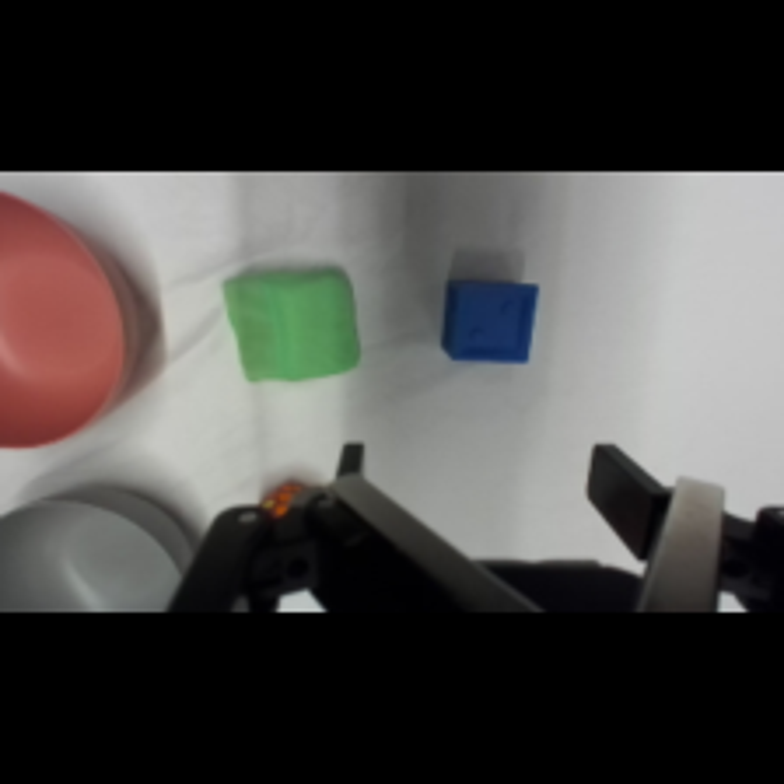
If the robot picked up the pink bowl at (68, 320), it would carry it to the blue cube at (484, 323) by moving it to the right in the frame.
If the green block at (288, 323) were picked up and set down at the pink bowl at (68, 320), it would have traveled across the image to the left.
